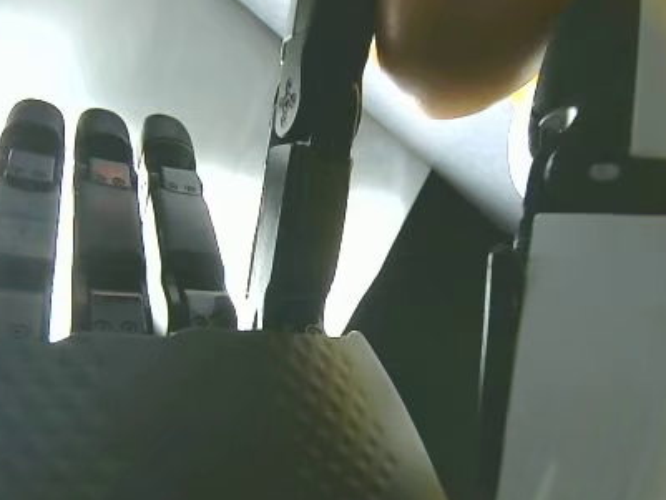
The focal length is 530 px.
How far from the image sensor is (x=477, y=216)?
0.710m

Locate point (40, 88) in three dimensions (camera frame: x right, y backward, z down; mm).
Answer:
(-169, -298, -93)

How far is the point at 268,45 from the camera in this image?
397mm

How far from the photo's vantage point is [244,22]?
0.378m

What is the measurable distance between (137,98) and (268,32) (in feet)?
0.373

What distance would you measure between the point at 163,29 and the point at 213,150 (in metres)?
0.089

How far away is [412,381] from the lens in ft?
2.320

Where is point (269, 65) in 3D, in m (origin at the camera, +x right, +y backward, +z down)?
(-0.048, -0.403, -0.137)

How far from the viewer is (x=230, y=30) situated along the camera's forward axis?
0.372 m

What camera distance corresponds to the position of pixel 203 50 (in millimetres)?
363

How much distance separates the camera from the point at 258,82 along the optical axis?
0.401 m

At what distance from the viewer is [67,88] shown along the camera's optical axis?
30.8 cm

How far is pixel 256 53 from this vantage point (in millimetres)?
393

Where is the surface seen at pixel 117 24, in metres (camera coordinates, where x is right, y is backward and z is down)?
(-0.131, -0.318, -0.137)
